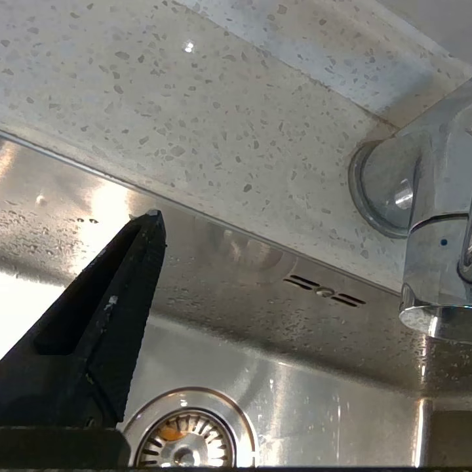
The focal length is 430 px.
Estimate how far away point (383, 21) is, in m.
0.201
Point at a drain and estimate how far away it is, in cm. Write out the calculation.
Pixel: (188, 431)
Endpoints: (124, 427), (250, 427)
Size in pixels = 250 - 124 = 126 px
Actual size ~ 10.8 cm
Depth = focal length * actual size / size in pixels = 430 * 10.8 / 126 = 36.9 cm
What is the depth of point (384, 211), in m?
0.209
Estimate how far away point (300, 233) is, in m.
0.199
